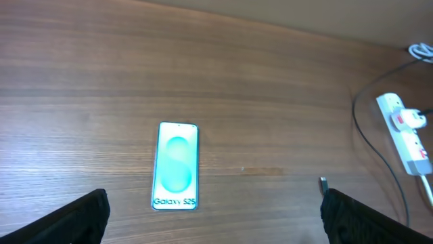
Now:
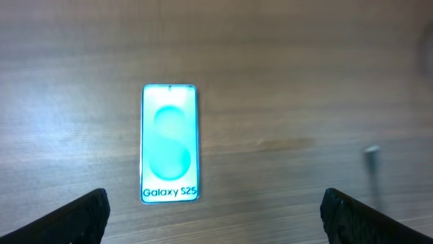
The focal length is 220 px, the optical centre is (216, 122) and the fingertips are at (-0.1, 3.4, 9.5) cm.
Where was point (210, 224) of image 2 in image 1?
[204, 231]
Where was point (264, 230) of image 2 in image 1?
[246, 238]
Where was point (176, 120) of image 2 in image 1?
[183, 148]
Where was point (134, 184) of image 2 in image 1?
[147, 194]
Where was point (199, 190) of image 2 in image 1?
[197, 201]
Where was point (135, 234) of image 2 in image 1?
[144, 236]
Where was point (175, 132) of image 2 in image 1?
[181, 156]
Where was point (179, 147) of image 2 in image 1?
[184, 168]
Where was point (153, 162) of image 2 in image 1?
[164, 177]
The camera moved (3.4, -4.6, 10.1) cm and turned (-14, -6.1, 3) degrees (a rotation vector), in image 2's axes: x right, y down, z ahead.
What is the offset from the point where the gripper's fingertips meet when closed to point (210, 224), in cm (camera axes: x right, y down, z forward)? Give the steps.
Match in image 1: (204, 231)
Lens distortion: small
Without the rotation = (204, 231) rotated by (14, 6.1, -3) degrees = (231, 170)
Shift in y = 170 - 224 = -54 px
Pixels from centre = 170 - 122 = 48 px
Depth = (focal length * move down - pixels from centre * move ahead) / shift = (220 * (-4.6) - 48 * 10.1) / (-54) = (-1012 - 484.8) / (-54) = -1496.8 / (-54) = 27.7 cm
Right of the camera = (x - centre x) * depth / focal length = (210 - 216) * 27.7 / 220 = -0.8 cm
Down from the camera = (y - centre y) * depth / focal length = (224 - 122) * 27.7 / 220 = 12.8 cm
From the fingertips = (right, down, depth) - fingertips = (-0.8, 12.8, 27.7) - (-0.1, 3.4, 9.5) = (-0.7, 9.4, 18.2) cm
Between the fingers? no
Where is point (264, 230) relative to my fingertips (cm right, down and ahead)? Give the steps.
Match in image 1: (246, 238)
Lens distortion: small
Without the rotation = (246, 238) rotated by (14, 6.1, -3) degrees = (271, 176)
Shift in y = 176 - 230 = -54 px
Pixels from centre = 176 - 122 = 54 px
Depth = (focal length * move down - pixels from centre * move ahead) / shift = (220 * (-4.6) - 54 * 10.1) / (-54) = (-1012 - 545.4) / (-54) = -1557.4 / (-54) = 28.8 cm
Right of the camera = (x - centre x) * depth / focal length = (264 - 216) * 28.8 / 220 = 6.3 cm
Down from the camera = (y - centre y) * depth / focal length = (230 - 122) * 28.8 / 220 = 14.1 cm
From the fingertips = (right, down, depth) - fingertips = (6.3, 14.1, 28.8) - (-0.1, 3.4, 9.5) = (6.4, 10.7, 19.3) cm
Between the fingers? no
